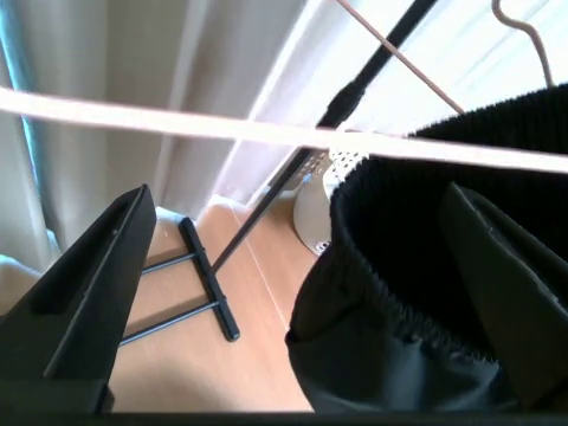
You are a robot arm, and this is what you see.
Depth reading at point (x=7, y=168) (cm)? Just the number. 62.4
Depth estimate for point (x=0, y=60), please. Give it in cm. Just the number. 45.7
Is it point (x=231, y=361) or point (x=116, y=98) that's closer to the camera? point (x=116, y=98)
Judging from the image, how far is point (x=170, y=179) from point (x=7, y=168) (cm)? Just the number. 41.1
Would you say point (x=170, y=179) or point (x=4, y=25) is farther from the camera? point (x=170, y=179)
